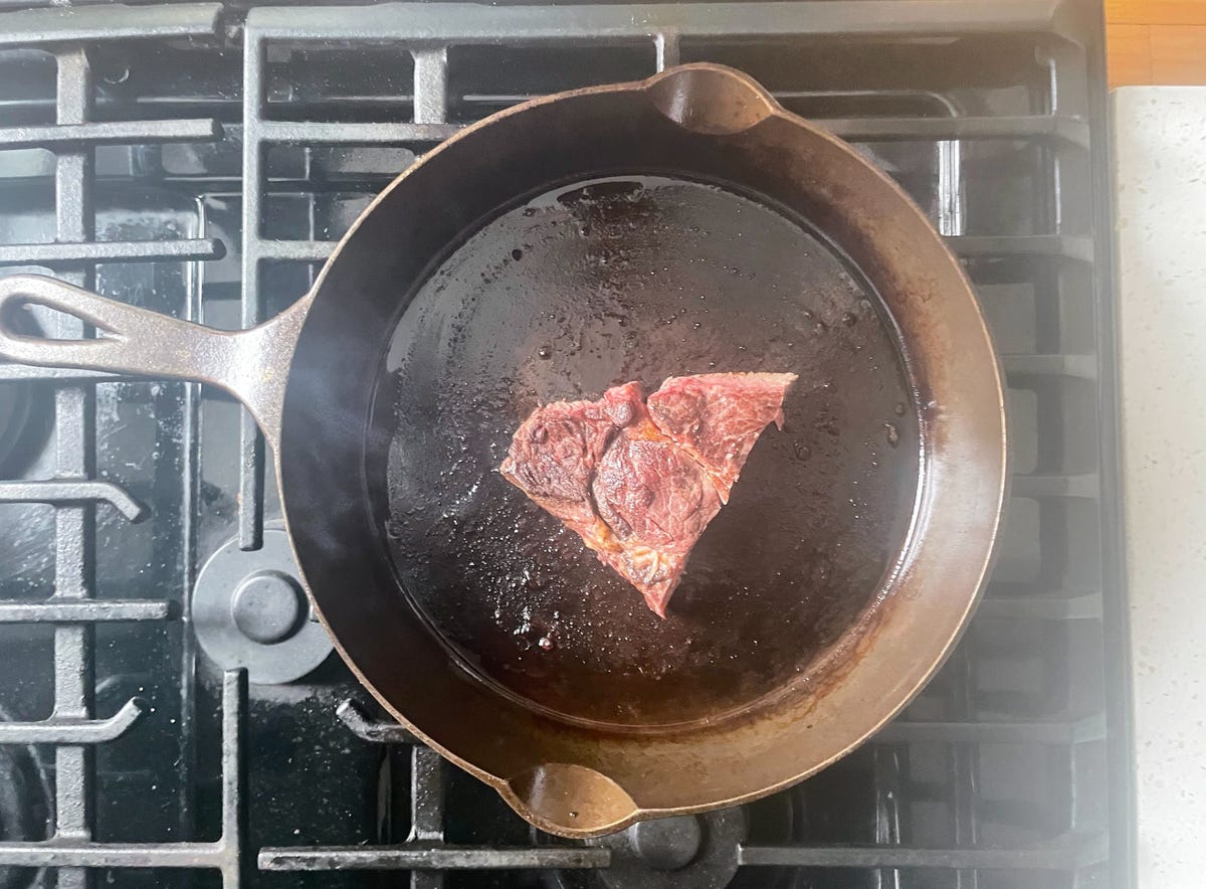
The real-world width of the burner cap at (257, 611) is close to 3 in.
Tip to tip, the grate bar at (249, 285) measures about 8 in.
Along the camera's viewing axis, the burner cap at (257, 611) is 17 in out.
